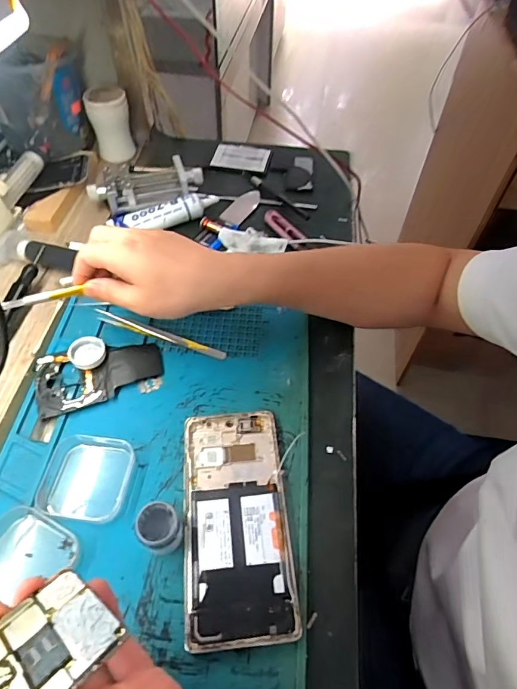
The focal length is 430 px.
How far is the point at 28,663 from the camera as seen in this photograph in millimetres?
176

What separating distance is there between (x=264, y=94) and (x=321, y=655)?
91.72 inches

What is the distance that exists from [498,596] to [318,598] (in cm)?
14.3

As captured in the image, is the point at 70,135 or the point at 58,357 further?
the point at 70,135

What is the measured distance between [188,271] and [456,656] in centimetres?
38.5

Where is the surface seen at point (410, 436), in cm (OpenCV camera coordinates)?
(22.3, 13.4, 63.2)

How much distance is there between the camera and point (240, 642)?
0.895ft

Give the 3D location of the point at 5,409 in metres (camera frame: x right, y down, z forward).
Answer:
(-0.223, 0.058, 0.381)

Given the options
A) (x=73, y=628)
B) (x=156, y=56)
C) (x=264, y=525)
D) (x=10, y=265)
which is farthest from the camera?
(x=156, y=56)

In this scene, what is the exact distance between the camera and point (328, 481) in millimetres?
344

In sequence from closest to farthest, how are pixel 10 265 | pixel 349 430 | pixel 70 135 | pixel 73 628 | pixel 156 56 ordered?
pixel 73 628 < pixel 349 430 < pixel 10 265 < pixel 70 135 < pixel 156 56

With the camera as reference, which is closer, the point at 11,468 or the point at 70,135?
the point at 11,468

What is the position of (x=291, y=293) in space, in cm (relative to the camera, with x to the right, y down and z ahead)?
(2.7, -4.3, 36.3)

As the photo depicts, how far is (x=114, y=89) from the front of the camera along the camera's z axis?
0.575 m

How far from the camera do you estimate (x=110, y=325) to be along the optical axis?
1.401 feet

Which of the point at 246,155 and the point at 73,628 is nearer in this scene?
the point at 73,628

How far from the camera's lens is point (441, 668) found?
0.379m

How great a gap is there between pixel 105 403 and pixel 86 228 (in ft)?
0.870

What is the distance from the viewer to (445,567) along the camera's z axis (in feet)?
1.304

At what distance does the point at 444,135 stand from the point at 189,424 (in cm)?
114.8

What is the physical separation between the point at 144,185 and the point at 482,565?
1.745 ft

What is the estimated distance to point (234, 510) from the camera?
1.048ft

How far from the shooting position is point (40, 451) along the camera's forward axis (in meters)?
0.349
